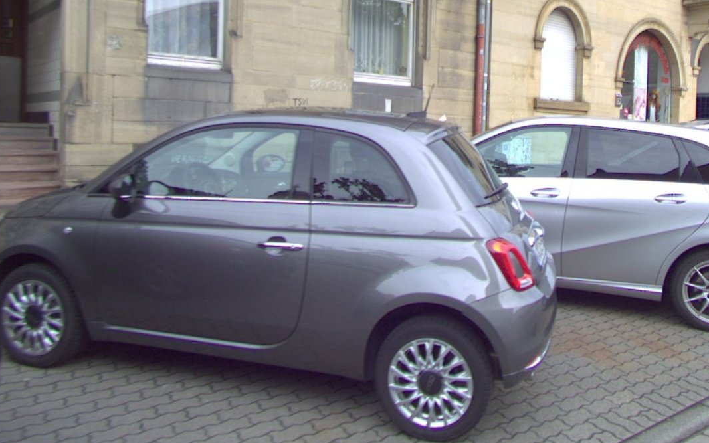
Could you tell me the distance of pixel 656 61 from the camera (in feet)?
55.2

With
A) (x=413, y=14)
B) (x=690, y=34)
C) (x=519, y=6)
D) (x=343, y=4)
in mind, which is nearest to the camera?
(x=343, y=4)

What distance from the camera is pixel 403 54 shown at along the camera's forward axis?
36.9 ft

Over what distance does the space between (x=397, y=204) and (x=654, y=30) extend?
14400 mm

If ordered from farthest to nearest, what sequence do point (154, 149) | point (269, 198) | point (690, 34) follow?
point (690, 34), point (154, 149), point (269, 198)

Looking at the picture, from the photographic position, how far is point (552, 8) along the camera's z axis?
12804mm

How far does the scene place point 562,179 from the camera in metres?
5.28

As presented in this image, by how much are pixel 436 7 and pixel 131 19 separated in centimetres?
504

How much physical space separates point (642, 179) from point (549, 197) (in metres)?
1.27

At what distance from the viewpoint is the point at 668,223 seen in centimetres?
497

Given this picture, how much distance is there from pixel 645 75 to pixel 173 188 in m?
14.3

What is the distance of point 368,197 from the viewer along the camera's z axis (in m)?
3.31

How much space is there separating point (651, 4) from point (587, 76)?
300cm

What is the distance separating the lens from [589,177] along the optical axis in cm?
519

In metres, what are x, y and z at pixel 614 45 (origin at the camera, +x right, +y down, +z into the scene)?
(5.73, -3.69, 13.80)

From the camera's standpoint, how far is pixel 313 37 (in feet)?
31.0

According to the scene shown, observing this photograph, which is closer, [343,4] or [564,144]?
[564,144]

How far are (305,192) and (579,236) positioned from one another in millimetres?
2785

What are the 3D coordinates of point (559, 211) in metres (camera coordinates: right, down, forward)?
(1.67, -0.08, 5.26)

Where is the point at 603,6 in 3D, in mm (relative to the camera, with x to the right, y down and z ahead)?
(5346, -4422, 13420)

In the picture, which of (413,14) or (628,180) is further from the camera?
(413,14)

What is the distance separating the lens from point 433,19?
10708mm

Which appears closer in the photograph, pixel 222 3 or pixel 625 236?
pixel 625 236
